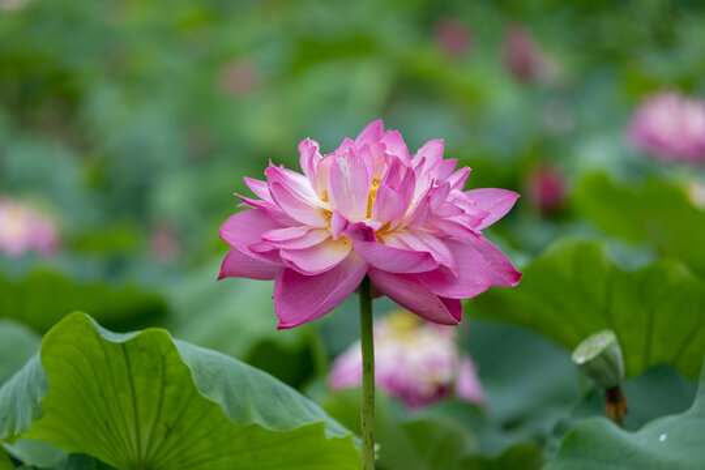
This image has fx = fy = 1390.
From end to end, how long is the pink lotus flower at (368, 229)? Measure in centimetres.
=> 21.1 centimeters
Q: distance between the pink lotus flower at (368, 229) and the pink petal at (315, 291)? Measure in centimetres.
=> 6.0 centimeters
